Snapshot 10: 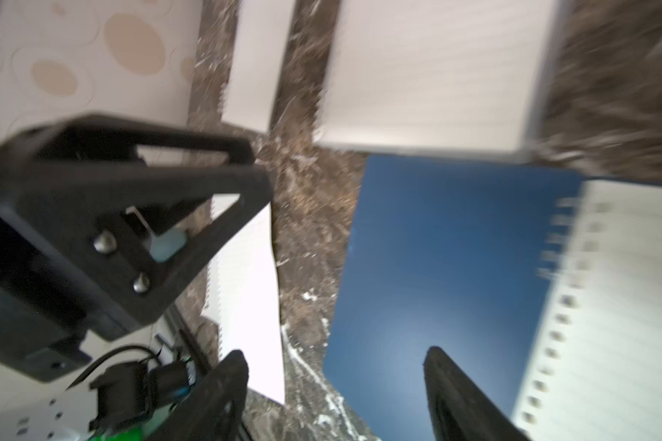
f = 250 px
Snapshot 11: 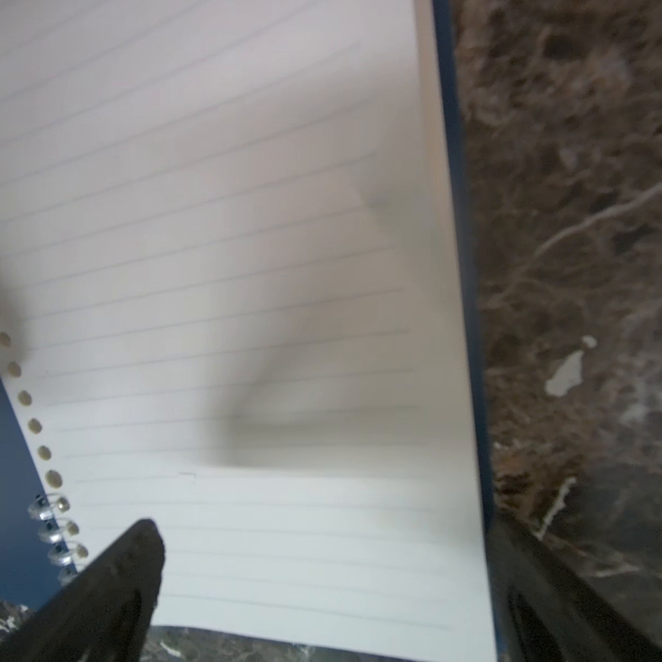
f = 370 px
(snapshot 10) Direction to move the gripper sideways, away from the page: left.
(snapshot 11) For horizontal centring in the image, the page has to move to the right.
